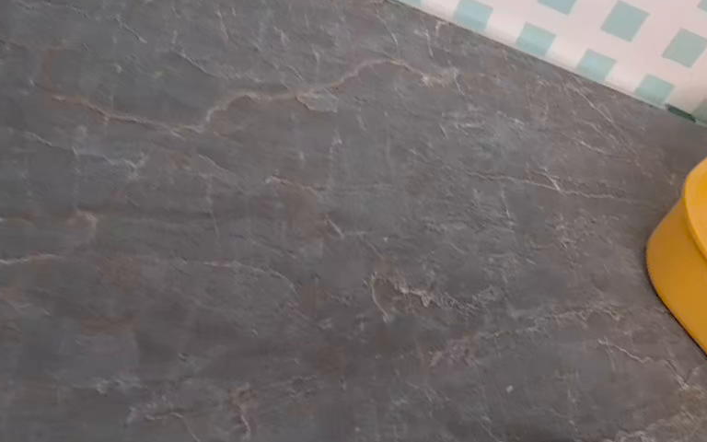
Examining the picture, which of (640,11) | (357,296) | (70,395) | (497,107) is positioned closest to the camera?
(70,395)

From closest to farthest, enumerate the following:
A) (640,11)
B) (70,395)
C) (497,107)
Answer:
(70,395)
(497,107)
(640,11)

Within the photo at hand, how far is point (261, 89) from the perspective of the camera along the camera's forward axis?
0.398 meters

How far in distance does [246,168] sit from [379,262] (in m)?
0.091

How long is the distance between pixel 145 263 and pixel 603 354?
25.5 centimetres

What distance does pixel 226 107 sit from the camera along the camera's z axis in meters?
0.382

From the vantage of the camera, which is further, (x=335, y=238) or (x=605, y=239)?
(x=605, y=239)

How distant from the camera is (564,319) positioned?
0.359m

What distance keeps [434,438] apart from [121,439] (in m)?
0.138

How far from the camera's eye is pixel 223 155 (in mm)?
363

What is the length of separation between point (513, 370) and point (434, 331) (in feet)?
0.158

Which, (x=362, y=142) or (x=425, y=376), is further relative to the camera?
(x=362, y=142)

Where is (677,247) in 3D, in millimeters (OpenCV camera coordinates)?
(200, 15, 356)

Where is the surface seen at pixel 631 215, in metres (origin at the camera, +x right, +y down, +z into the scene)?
(0.200, -0.003, 0.418)

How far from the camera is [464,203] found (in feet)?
1.270

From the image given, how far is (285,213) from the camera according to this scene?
35.3 centimetres

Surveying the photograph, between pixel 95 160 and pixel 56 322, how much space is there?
8.5 cm

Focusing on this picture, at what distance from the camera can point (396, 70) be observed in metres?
0.437

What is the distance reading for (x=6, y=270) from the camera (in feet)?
0.994

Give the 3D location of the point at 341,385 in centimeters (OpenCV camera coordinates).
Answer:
(-0.3, 7.4, 30.9)

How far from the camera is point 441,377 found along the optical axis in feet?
1.056

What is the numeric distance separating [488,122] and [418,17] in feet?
0.344

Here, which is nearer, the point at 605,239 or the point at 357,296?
the point at 357,296
